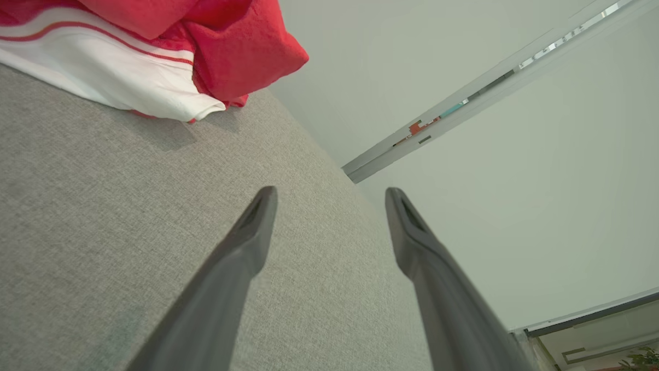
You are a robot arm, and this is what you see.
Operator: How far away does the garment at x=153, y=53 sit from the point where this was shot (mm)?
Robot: Close to 189 millimetres.
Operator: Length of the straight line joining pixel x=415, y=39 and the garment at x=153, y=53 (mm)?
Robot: Close to 581 millimetres.
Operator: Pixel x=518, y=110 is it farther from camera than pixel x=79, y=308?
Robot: yes
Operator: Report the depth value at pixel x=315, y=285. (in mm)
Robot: I'd say 263 millimetres.
